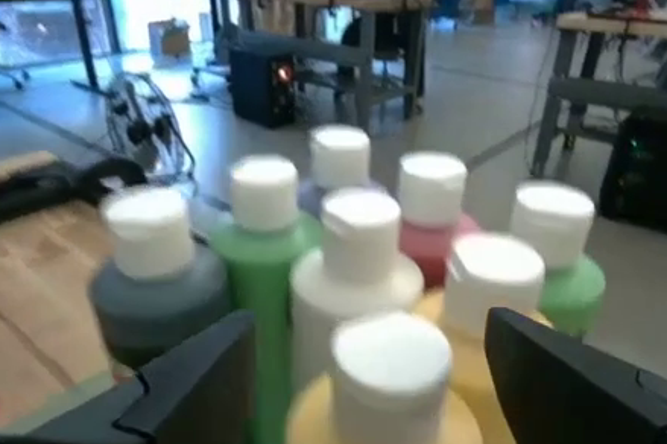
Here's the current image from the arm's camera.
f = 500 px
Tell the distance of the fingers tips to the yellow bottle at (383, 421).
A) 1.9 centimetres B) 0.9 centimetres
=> A
